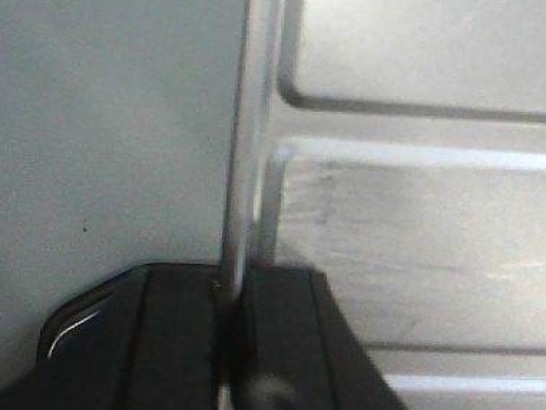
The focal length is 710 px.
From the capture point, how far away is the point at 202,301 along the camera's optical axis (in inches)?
3.95

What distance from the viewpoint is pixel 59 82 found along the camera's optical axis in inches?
35.15

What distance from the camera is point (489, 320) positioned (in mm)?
148

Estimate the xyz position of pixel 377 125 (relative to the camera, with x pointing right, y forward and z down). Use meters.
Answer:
(0.017, 0.120, -0.013)

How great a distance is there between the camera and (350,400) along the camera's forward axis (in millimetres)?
82

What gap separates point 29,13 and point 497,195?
2.780 ft

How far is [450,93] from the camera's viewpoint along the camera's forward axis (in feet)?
0.395

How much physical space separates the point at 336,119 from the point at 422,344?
52mm

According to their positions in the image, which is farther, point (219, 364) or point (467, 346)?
point (467, 346)

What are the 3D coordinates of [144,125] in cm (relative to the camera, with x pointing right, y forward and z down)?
(-17.0, 92.9, -10.5)

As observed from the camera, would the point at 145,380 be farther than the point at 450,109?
No

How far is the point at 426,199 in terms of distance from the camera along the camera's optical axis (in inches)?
5.49

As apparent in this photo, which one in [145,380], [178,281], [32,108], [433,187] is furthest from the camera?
[32,108]

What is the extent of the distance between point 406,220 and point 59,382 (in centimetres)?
8.0

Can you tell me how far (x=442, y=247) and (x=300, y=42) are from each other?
0.054 m

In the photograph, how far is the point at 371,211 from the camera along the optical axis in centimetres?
13.5

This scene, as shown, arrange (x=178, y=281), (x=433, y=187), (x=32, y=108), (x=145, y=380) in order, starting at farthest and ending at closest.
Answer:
(x=32, y=108) > (x=433, y=187) > (x=178, y=281) > (x=145, y=380)

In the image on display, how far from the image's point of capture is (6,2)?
0.871 metres

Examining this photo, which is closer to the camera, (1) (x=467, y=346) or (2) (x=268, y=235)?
(2) (x=268, y=235)

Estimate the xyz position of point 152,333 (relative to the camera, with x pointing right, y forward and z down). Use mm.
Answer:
(-16, 92, 16)

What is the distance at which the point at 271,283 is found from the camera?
0.350 ft

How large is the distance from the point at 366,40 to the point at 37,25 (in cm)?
84.8

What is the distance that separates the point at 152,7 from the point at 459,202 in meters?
0.827
